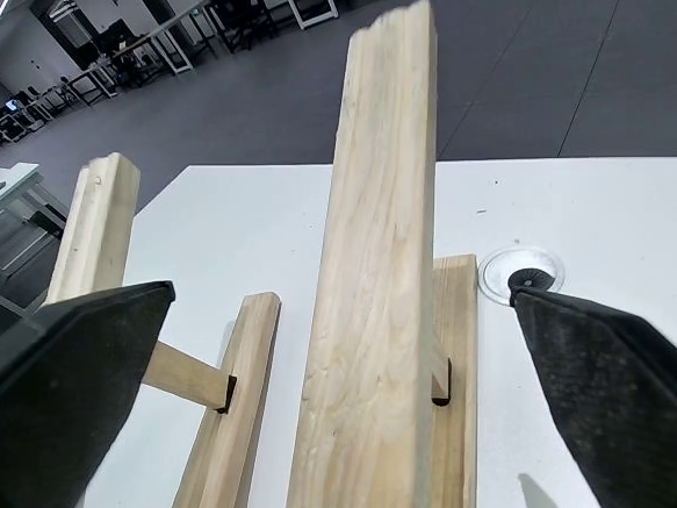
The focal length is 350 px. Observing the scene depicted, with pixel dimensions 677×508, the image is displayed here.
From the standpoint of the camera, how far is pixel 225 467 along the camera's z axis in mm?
242

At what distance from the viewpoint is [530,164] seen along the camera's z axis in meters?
0.347

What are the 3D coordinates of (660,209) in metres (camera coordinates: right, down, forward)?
(0.237, -0.032, 0.256)

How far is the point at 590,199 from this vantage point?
0.948ft

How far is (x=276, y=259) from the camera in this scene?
1.368ft

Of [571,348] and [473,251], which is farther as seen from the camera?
[473,251]

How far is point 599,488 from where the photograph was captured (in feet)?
0.209

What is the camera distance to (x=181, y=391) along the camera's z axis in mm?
239

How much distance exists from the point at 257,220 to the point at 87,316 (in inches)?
17.34

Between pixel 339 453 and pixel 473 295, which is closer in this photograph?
pixel 339 453

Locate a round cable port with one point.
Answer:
(525, 276)

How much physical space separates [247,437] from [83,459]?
223mm

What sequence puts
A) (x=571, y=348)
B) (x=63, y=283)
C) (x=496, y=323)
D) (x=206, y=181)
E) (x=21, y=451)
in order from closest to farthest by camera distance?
1. (x=21, y=451)
2. (x=571, y=348)
3. (x=63, y=283)
4. (x=496, y=323)
5. (x=206, y=181)

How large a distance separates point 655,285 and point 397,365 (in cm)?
23.6

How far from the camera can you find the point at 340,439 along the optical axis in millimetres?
84

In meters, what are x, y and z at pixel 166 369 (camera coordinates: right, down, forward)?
(-0.112, 0.075, 0.229)

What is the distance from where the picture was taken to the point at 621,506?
0.059 m

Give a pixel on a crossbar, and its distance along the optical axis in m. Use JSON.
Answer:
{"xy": [185, 376], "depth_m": 0.242}

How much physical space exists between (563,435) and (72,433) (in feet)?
0.319
